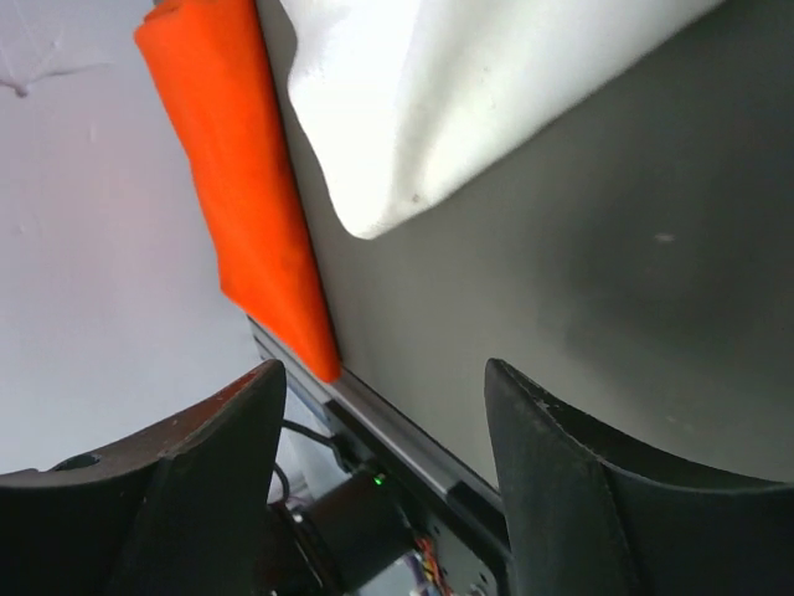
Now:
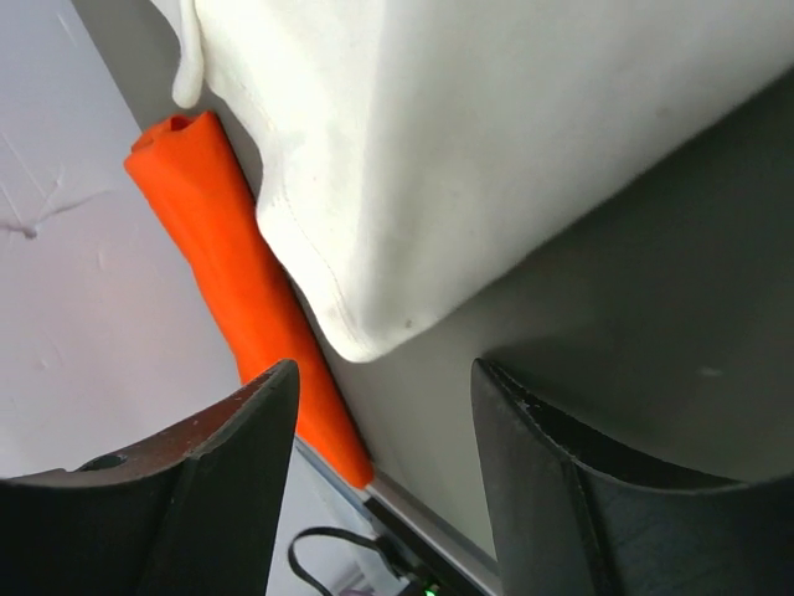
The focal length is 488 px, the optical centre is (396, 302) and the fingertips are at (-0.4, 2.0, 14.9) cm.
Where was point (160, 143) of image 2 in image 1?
[184, 11]
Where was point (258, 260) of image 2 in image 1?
[268, 140]
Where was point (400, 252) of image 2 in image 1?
[426, 123]
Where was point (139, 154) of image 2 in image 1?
[153, 24]
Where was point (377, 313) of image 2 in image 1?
[393, 183]
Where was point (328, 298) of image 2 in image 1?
[348, 164]
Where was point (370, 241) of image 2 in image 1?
[404, 106]
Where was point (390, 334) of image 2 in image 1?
[398, 209]
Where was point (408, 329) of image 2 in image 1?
[415, 204]
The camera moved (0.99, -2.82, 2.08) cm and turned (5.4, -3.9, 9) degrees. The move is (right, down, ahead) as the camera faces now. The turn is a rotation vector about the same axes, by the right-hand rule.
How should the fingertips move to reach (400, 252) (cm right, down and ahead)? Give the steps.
In image 1: (426, 123)
Lens distortion: small
With the camera's turn undone = (426, 123) rotated by (-5.4, 3.9, -9) degrees = (434, 168)
Parallax in y = 168 - 252 = -84 px
Pixels from centre = 168 - 302 = -134 px
Depth = (focal length × move down - pixels from centre × move ahead) / parallax = (488 × (-2.82) - (-134) × 2.08) / (-84) = (-1376.16 - (-278.72)) / (-84) = -1097.44 / (-84) = 13.1 cm
Right of the camera = (x - centre x) × depth / focal length = (400 - 396) × 13.1 / 488 = 0.1 cm
Down from the camera = (y - centre y) × depth / focal length = (252 - 302) × 13.1 / 488 = -1.3 cm
Offset = (right, down, depth) - fingertips = (0.1, -1.3, 13.1) - (-0.4, 2.0, 14.9) = (0.5, -3.3, -1.8) cm
Would the fingertips close on that exact spot? no
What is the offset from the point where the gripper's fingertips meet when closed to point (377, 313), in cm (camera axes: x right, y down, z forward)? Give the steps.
In image 1: (393, 183)
Lens distortion: small
With the camera's turn undone = (393, 183) rotated by (-5.4, 3.9, -9) degrees = (411, 230)
Parallax in y = 230 - 313 = -83 px
Pixels from centre = 230 - 302 = -72 px
Depth = (focal length × move down - pixels from centre × move ahead) / parallax = (488 × (-2.82) - (-72) × 2.08) / (-83) = (-1376.16 - (-149.76)) / (-83) = -1226.4 / (-83) = 14.8 cm
Right of the camera = (x - centre x) × depth / focal length = (377 - 396) × 14.8 / 488 = -0.6 cm
Down from the camera = (y - centre y) × depth / focal length = (313 - 302) × 14.8 / 488 = 0.3 cm
Offset = (right, down, depth) - fingertips = (-0.6, 0.3, 14.8) - (-0.4, 2.0, 14.9) = (-0.2, -1.7, -0.1) cm
Would the fingertips close on that exact spot? maybe
